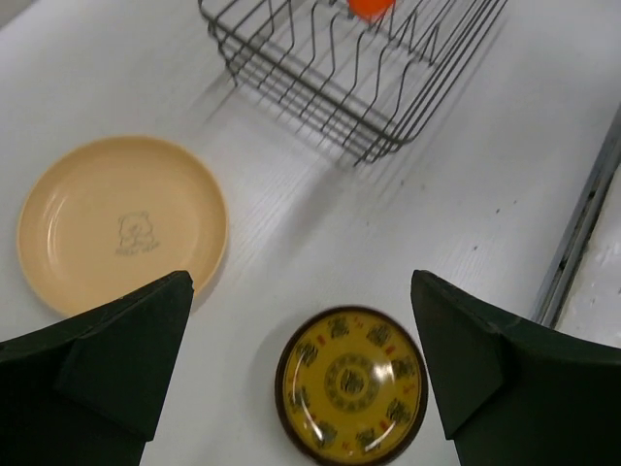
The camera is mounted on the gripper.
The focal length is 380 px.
[request] So is the peach plate at (x=120, y=222) left of the fingers, or right of them?
[reply] left
[request] What is the forward (approach-axis) distance from the jaw tips to the yellow patterned plate at (x=350, y=383)? Answer in cm. A rough figure will do.
[reply] 4 centimeters
[request] How far do I need to slide sideways to line up with the yellow patterned plate at (x=350, y=383)? Answer in cm. A rough figure will do.
[reply] right by 4 centimeters
